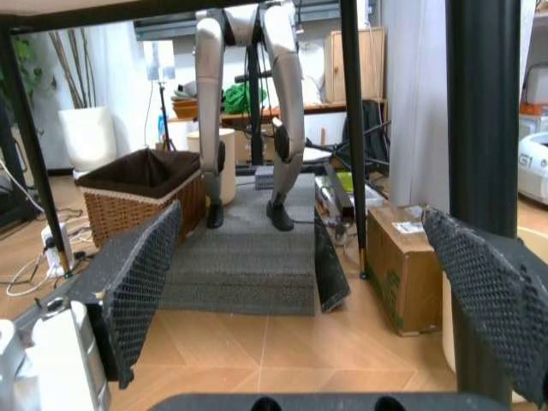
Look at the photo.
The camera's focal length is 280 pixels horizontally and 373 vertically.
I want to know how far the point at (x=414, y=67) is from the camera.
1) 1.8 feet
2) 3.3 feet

2)

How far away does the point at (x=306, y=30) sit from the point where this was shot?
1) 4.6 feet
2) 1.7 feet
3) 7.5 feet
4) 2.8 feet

3)

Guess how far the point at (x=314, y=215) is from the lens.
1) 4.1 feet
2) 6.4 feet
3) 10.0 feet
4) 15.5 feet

1)

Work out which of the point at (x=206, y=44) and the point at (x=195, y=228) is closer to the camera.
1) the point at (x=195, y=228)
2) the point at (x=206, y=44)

2)

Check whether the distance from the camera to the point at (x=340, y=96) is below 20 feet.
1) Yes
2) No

1)

